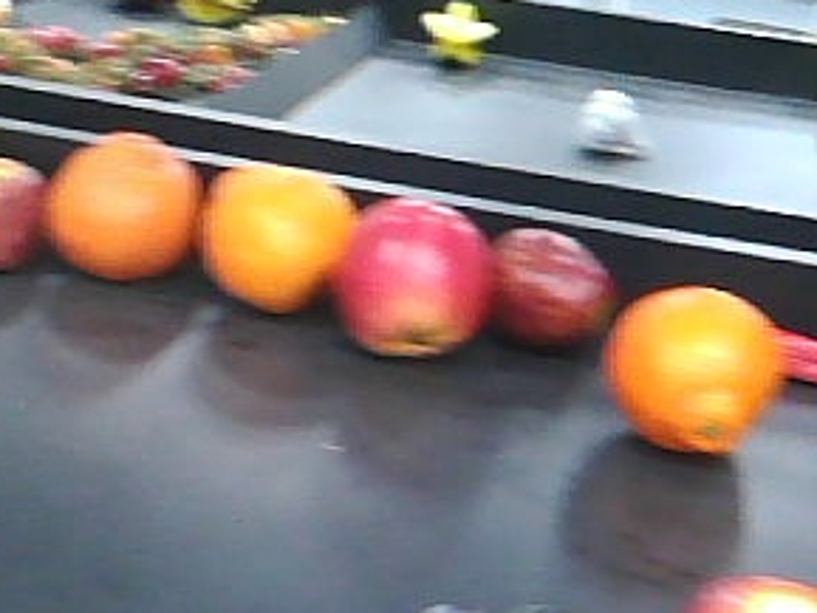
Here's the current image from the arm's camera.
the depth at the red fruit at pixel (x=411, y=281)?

roughly 82.5cm

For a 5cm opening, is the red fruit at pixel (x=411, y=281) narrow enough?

no

